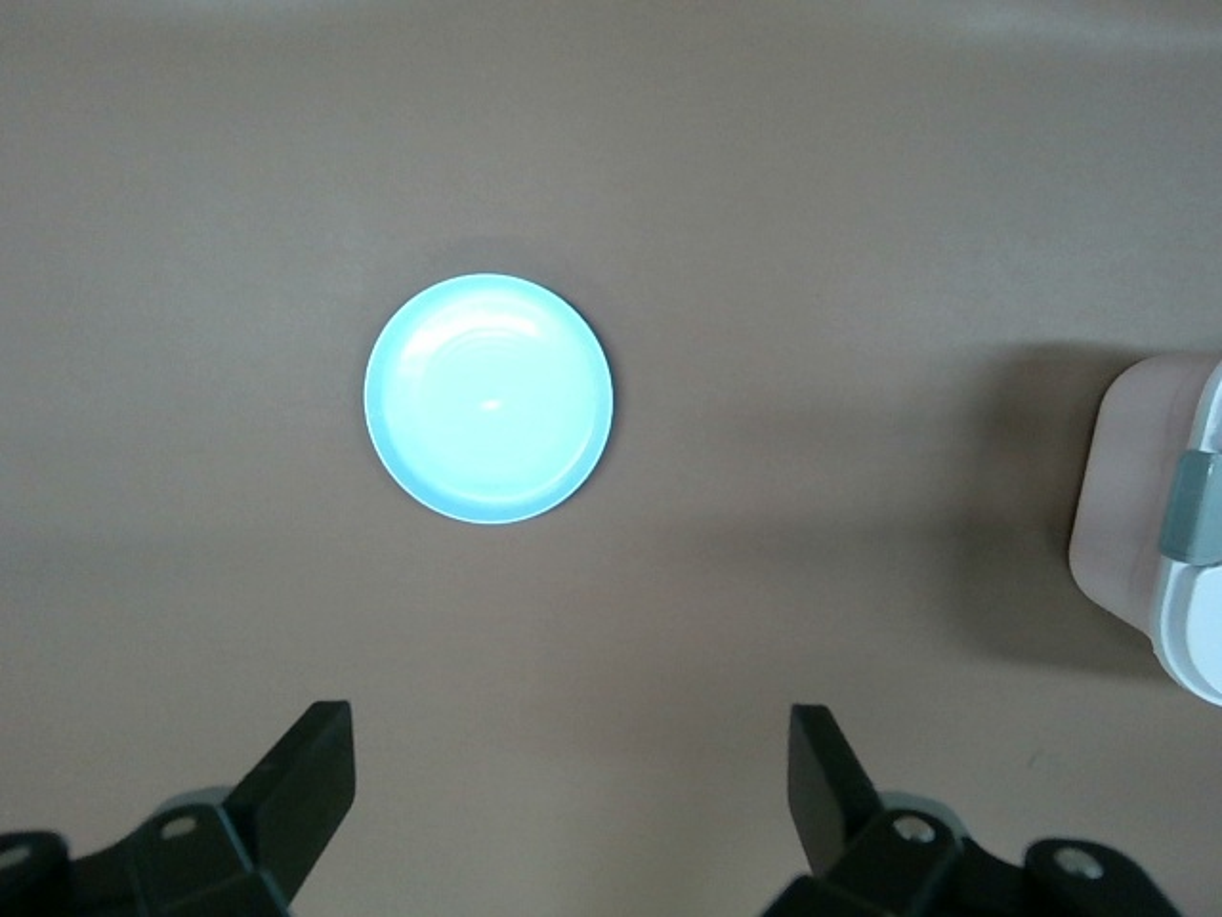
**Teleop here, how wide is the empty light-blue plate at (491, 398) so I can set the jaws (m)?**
0.189 meters

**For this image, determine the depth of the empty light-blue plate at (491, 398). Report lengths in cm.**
56.6 centimeters

